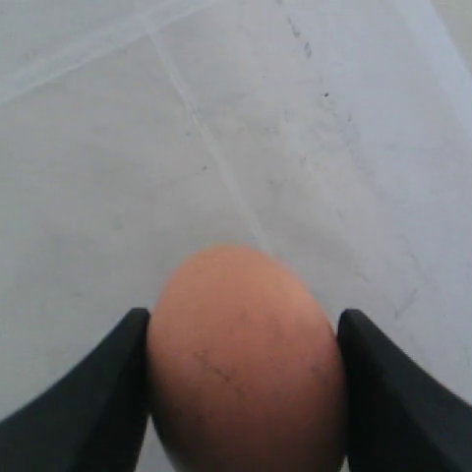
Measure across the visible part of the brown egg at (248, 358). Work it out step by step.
Real span ≈ 3.8 cm
Edge pixels: (148, 358), (340, 358)
Span in the image = 340 − 148 = 192 px
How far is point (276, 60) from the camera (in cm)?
15.4
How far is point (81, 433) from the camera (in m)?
0.07
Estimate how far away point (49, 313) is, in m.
0.14
